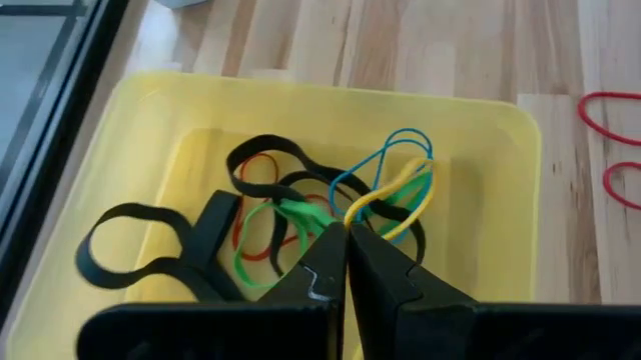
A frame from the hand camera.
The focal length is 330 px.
[request] Say which is more distant from the camera: the surface at x=118, y=102 or the surface at x=281, y=39. Tell me briefly.
[reply] The surface at x=281, y=39 is the more distant one.
[request] Is the surface at x=284, y=195 further away from the camera than the surface at x=469, y=112?
[reply] yes
[request] Between the surface at x=284, y=195 and the surface at x=118, y=102, what's the distance? Tell me briefly.
[reply] They're about 5.0 inches apart.
[request] Distance from camera to the surface at x=123, y=188: does it exceed 4 inches?
[reply] yes
[request] For this image, determine the depth of the surface at x=273, y=174. Tell me briefly.
[reply] The surface at x=273, y=174 sits about 9.6 inches away.
[request] How far does the surface at x=396, y=136 lie from the point of view of this shot? Tell me briefly.
[reply] I'd say 9.2 inches.
[request] If you stretched a string from the surface at x=396, y=136 straight to the surface at x=273, y=174, how long would it be? Tell me briefly.
[reply] Just about 3.7 inches.
